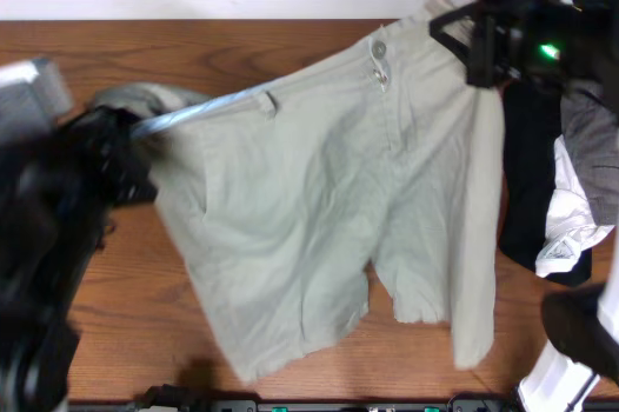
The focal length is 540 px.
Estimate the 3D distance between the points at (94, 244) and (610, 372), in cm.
41.5
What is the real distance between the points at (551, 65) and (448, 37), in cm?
12.0
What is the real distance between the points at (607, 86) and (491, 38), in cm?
11.0
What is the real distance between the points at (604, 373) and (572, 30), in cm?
27.8
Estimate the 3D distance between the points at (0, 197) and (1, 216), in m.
0.012
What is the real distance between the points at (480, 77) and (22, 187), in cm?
35.5
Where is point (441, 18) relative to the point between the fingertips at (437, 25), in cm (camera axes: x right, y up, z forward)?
0.1, 0.1, -1.6
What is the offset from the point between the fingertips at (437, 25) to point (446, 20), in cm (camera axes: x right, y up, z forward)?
0.5, -0.3, -2.1
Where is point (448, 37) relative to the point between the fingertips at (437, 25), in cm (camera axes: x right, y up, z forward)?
0.8, -1.7, -1.5
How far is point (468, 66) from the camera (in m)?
0.467
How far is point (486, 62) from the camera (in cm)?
44.6
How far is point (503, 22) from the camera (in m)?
0.438
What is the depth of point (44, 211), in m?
0.323
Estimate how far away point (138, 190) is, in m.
0.417
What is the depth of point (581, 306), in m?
0.487
